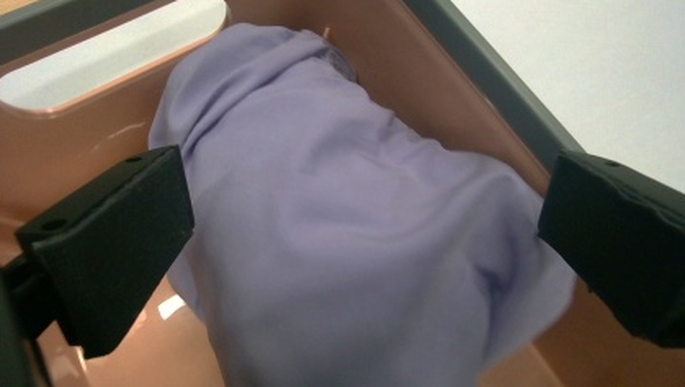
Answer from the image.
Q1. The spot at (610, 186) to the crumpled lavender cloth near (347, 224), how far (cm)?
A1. 5.6

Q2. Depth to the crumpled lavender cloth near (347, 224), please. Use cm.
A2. 8.9

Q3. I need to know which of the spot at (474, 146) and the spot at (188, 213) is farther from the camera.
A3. spot at (474, 146)

